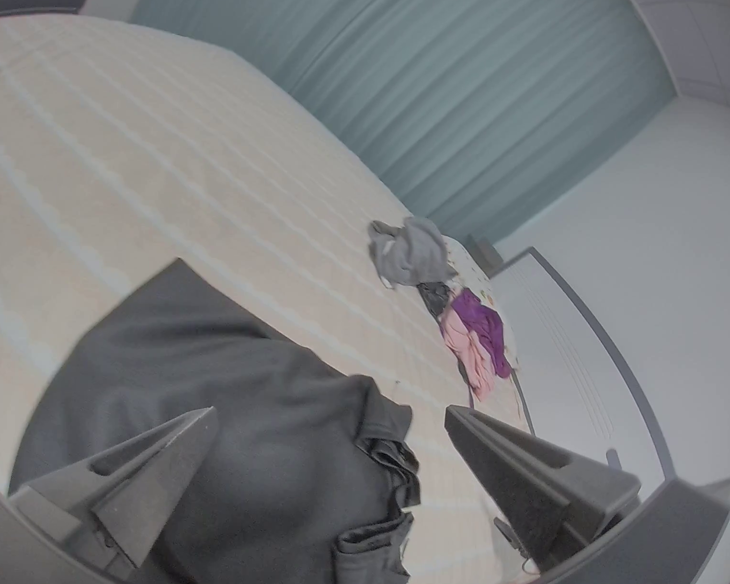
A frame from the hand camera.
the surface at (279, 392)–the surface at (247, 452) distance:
53 millimeters
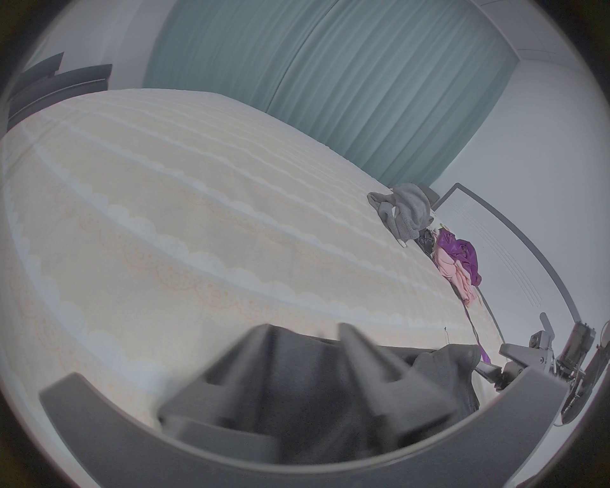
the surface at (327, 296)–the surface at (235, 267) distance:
81 millimeters
